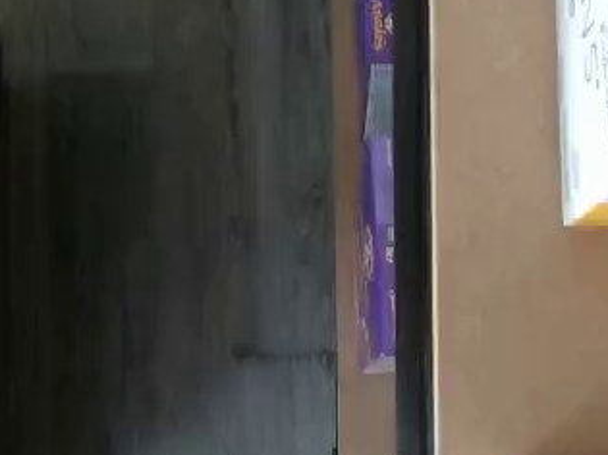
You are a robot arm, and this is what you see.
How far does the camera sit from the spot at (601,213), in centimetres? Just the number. 24.0
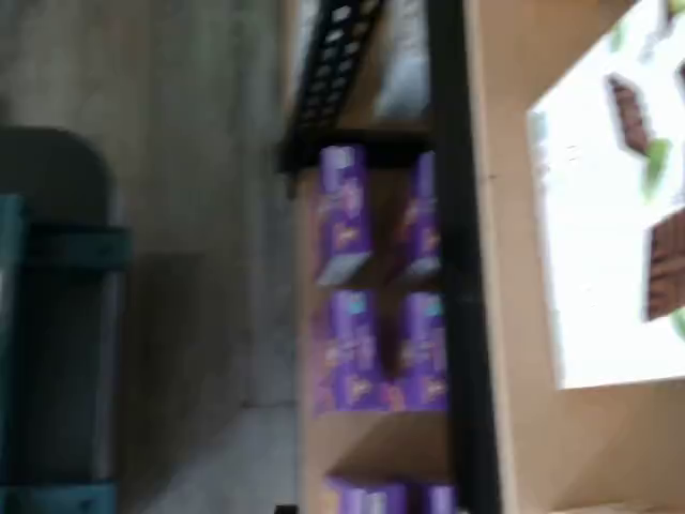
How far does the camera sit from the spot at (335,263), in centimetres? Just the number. 82.6
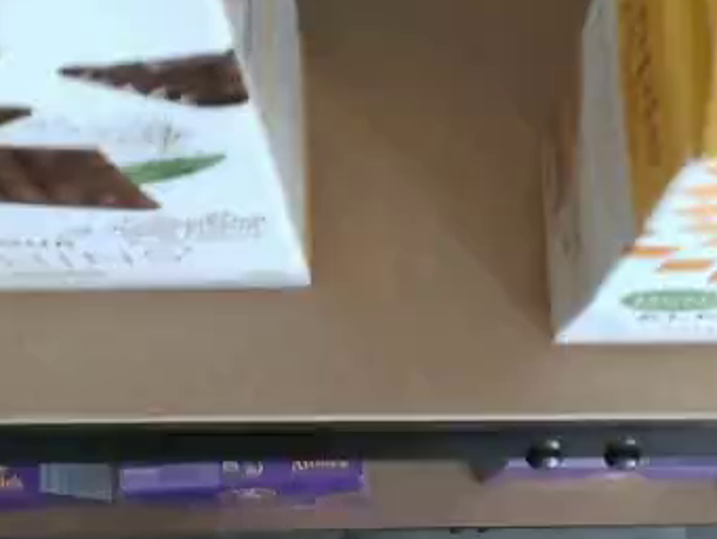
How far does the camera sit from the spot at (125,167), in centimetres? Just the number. 19.4
